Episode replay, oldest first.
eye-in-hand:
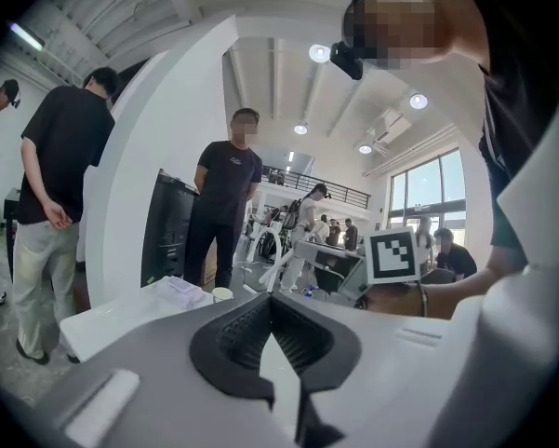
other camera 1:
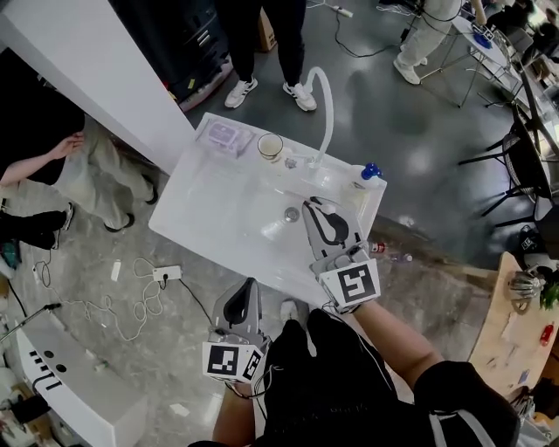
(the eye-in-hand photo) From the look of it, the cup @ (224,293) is 0.44 m from the camera.
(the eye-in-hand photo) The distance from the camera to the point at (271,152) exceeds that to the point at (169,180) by 5.54 m.
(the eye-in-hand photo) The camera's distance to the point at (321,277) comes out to 0.20 m.
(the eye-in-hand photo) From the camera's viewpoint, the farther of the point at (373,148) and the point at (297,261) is the point at (373,148).
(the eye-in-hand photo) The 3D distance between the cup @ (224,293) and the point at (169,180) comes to 0.94 m.
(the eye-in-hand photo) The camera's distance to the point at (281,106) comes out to 5.10 m.
